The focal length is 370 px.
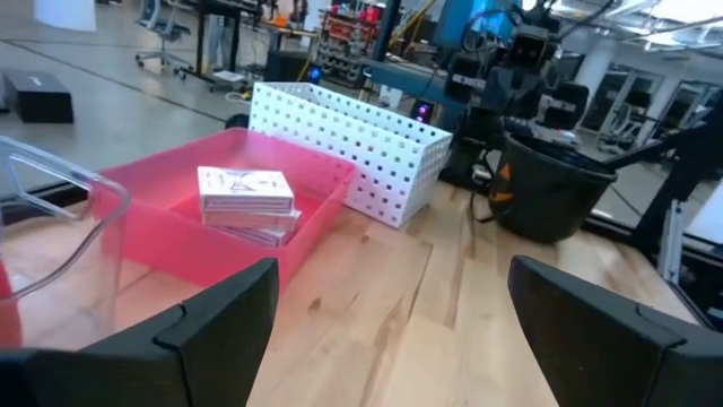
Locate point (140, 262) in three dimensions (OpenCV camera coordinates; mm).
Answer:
(-199, 50, 322)

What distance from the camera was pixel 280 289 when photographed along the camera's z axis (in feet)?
1.089

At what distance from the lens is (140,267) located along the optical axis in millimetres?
321

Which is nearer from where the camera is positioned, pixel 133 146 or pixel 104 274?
pixel 104 274

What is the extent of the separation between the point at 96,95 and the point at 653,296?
4.099 metres

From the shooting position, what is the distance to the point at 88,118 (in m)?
2.799

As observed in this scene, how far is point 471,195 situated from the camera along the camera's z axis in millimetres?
687

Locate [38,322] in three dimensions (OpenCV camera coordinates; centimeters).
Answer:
(-22.4, 8.0, 24.9)

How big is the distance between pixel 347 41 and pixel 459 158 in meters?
4.341

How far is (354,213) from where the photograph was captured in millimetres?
523

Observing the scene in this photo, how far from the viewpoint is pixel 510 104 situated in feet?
1.526

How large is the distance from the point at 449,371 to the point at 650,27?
476.0cm

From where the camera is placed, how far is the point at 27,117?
2425mm

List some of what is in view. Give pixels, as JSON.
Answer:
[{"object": "clear container", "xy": [68, 215]}]

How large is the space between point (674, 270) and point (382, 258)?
1.683 ft

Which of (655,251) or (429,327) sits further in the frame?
(655,251)

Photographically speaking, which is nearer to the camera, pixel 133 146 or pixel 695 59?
pixel 133 146

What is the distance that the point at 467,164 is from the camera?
72.9 centimetres
